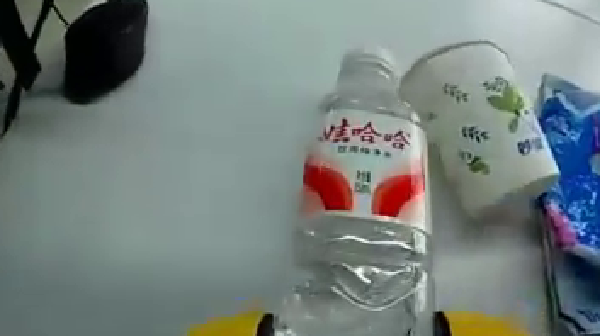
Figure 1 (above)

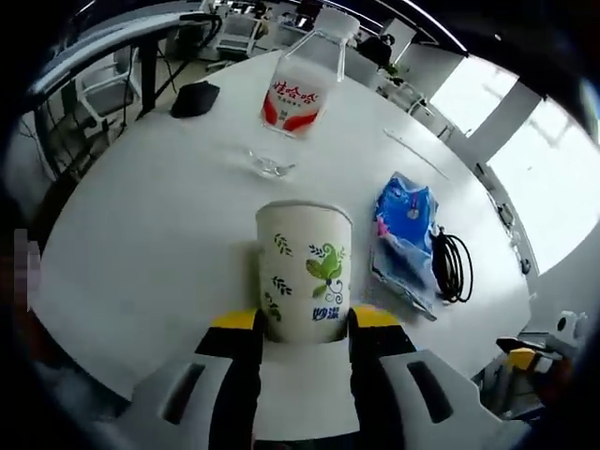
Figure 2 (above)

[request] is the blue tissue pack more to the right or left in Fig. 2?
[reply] Right.
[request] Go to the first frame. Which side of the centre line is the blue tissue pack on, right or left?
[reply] Right.
